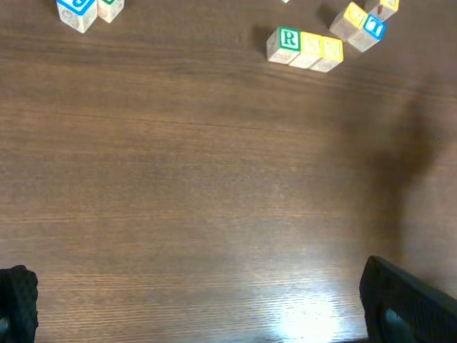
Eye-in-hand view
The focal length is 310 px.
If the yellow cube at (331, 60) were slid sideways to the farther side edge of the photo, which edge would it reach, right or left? Left.
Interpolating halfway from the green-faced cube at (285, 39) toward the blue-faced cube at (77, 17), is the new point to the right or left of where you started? Left.
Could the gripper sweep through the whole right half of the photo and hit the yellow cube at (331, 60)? Yes.
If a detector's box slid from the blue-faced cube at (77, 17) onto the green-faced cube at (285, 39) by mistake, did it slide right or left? Right.
